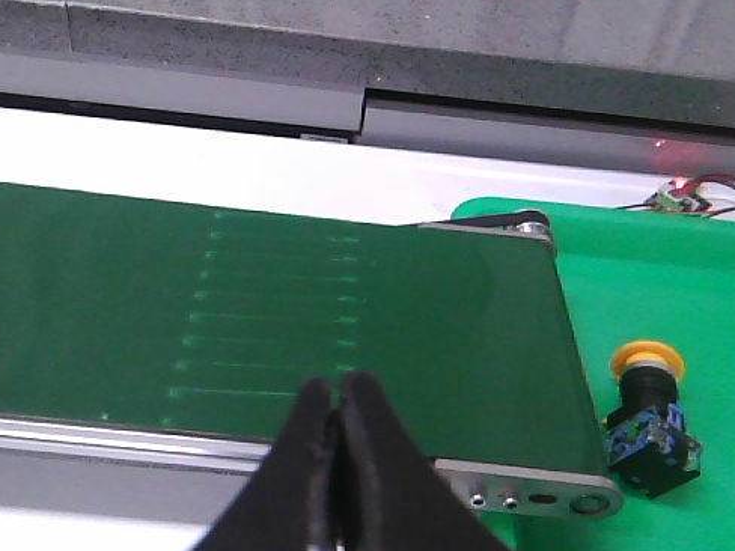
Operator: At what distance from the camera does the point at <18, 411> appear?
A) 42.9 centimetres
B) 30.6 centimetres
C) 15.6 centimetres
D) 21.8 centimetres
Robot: B
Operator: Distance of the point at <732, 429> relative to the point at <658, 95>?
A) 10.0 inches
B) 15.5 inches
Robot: A
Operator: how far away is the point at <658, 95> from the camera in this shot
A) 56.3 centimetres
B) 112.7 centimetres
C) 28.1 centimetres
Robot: A
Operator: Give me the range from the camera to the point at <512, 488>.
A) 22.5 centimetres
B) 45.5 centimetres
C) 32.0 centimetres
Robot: C
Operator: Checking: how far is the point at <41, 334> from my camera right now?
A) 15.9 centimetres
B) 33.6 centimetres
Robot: B
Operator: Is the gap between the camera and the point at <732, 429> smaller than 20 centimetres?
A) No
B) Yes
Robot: A
